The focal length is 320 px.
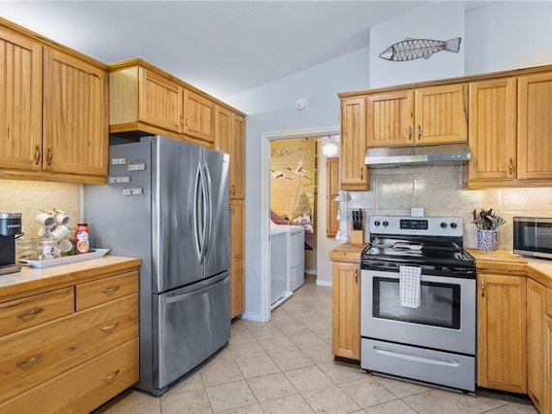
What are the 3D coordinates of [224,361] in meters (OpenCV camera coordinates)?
(-0.43, 1.28, 2.62)

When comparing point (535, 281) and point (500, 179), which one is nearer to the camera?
point (535, 281)

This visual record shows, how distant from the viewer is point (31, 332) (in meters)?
1.55

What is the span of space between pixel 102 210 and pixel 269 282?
6.29 feet

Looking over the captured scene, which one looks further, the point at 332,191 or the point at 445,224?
the point at 332,191

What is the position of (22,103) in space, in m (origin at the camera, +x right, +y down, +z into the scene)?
(-1.44, -0.59, 1.78)

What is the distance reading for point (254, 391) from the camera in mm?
2205

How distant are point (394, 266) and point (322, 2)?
2.03 metres

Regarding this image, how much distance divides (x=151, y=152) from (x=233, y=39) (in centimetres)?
122

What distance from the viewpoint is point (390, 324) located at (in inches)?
93.0

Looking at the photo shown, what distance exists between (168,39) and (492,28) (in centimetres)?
265

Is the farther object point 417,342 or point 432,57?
point 432,57

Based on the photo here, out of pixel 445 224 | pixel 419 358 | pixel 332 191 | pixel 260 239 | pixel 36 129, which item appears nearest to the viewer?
pixel 36 129

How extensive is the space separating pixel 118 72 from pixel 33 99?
0.60m

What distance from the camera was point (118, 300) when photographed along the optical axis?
202cm

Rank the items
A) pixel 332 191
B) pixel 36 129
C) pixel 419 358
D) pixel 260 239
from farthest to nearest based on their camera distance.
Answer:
pixel 332 191
pixel 260 239
pixel 419 358
pixel 36 129

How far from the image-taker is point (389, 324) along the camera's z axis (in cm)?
236

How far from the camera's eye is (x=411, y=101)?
261cm

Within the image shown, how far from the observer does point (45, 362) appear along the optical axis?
1607 mm

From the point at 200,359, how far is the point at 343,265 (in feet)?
4.37

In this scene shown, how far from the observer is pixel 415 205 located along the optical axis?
2875 millimetres

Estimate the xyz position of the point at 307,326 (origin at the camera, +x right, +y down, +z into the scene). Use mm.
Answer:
(338, 1279, 3408)

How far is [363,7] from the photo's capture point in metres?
2.53
